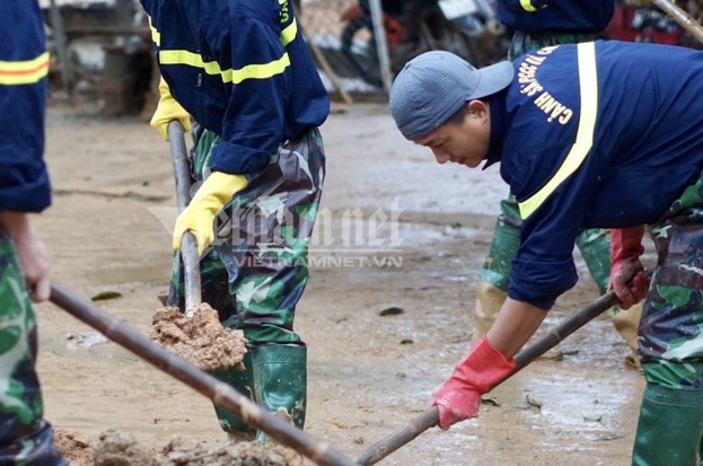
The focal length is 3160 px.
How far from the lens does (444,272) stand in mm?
16486

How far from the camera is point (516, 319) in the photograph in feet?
26.2

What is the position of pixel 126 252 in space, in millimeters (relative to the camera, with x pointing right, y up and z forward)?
(-1256, -107, 17647)

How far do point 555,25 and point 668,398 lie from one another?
3887 mm

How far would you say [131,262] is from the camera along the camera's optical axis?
17070 millimetres

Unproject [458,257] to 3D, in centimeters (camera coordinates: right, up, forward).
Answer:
(58, -13, 1719)

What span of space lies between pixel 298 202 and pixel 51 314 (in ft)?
18.2

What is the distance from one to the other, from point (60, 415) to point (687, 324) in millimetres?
3567

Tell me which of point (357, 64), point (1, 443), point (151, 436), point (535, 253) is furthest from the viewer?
point (357, 64)

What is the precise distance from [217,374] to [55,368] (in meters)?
3.32

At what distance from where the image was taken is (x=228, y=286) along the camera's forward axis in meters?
9.94

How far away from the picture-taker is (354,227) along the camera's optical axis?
61.3ft

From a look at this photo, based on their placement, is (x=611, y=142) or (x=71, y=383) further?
(x=71, y=383)

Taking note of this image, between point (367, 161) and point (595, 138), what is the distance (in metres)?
15.7

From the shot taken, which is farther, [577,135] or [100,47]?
[100,47]

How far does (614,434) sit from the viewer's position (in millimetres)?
11129

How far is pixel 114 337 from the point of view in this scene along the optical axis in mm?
7005

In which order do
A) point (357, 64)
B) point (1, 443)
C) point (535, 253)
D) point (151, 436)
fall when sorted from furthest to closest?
point (357, 64) > point (151, 436) > point (535, 253) > point (1, 443)

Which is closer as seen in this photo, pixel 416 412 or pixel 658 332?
pixel 658 332

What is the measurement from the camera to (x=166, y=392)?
12.2 meters

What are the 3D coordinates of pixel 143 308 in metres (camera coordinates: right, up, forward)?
(-0.97, -0.35, 14.72)

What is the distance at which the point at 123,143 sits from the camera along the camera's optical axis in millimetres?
26522

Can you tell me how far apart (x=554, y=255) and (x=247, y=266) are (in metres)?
1.98
